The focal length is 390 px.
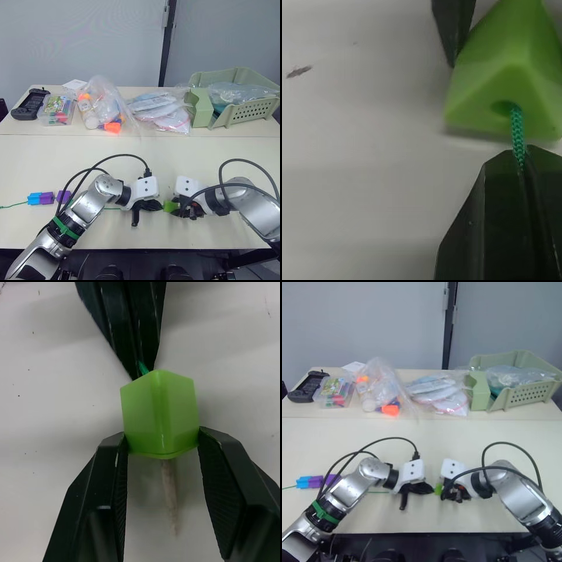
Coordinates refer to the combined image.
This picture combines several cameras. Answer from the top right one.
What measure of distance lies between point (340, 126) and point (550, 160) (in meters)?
0.057

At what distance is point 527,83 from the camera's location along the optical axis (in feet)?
0.263

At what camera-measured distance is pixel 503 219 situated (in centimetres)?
6.4

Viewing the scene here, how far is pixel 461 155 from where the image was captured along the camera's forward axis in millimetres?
99

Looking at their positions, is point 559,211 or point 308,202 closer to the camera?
point 559,211

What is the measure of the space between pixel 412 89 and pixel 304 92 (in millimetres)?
31

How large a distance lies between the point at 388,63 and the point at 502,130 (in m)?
0.042

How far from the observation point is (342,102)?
0.368ft

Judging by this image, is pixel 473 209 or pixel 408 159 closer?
pixel 473 209

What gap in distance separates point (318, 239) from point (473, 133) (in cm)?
4.5

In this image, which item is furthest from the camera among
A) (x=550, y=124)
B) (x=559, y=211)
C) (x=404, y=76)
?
(x=404, y=76)

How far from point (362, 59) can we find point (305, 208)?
47 mm

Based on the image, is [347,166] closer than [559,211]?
No

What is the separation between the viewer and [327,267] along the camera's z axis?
91mm

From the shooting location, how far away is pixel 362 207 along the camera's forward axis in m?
0.096

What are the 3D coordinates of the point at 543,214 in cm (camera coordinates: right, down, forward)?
(2.1, 1.3, 6.4)

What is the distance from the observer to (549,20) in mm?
96

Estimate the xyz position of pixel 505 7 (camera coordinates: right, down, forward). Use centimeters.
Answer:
(2.0, -3.2, 9.0)

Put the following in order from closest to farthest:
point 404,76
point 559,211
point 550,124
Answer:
point 559,211 → point 550,124 → point 404,76

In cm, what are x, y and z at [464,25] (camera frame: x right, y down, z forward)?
(1.1, -3.0, 9.8)

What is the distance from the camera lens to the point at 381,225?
0.093 m

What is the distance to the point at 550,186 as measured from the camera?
7.1cm

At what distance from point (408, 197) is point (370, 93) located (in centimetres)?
3.4
